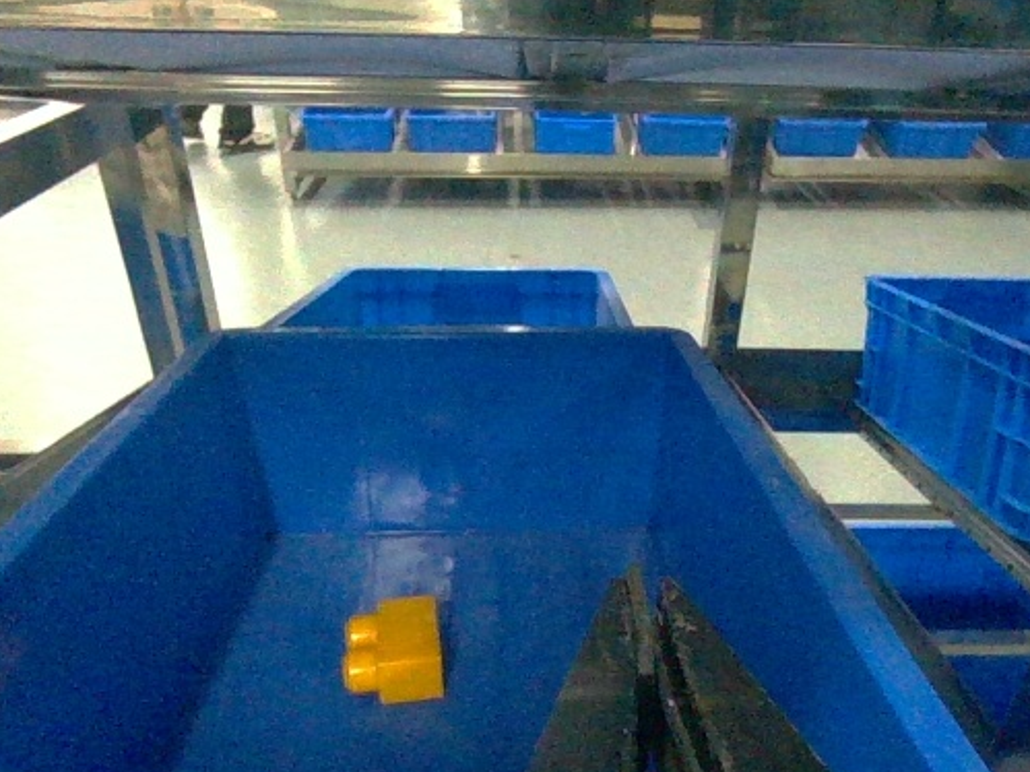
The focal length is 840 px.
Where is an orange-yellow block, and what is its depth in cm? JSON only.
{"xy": [395, 655], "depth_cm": 48.3}
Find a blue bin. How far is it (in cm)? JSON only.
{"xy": [162, 748], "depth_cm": 44.6}
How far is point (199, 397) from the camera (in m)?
0.530
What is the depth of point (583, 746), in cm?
7.2
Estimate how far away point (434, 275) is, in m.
1.004
